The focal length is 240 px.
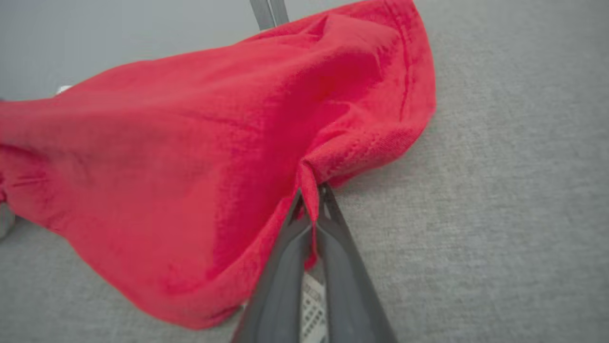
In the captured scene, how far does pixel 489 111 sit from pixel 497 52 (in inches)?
2.57

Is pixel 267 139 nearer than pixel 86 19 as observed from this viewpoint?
Yes

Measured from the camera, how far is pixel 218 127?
98mm

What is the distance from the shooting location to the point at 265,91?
103 mm

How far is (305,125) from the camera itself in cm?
11.6

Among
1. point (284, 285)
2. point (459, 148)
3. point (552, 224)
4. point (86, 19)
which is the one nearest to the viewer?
point (284, 285)

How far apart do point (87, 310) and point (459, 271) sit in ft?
0.541

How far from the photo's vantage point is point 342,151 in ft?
0.311

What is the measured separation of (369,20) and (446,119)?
10.7 cm

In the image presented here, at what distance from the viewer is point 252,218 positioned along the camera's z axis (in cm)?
10.0

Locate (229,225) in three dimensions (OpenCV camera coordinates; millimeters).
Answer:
(-30, 22, 95)

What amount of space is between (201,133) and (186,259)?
0.173 feet

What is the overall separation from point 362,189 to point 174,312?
0.095m

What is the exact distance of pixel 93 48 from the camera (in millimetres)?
611

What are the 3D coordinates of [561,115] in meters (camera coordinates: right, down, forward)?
(0.130, -0.028, 0.113)

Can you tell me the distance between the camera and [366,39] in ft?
0.455

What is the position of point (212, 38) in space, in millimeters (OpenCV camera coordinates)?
(-231, -330, 585)

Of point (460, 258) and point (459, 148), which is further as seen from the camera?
point (459, 148)

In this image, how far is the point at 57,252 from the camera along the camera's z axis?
0.431ft

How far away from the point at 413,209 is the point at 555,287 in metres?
0.052

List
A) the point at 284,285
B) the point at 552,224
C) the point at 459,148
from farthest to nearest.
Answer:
the point at 459,148
the point at 552,224
the point at 284,285

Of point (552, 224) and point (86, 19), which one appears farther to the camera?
point (86, 19)

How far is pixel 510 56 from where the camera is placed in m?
0.149
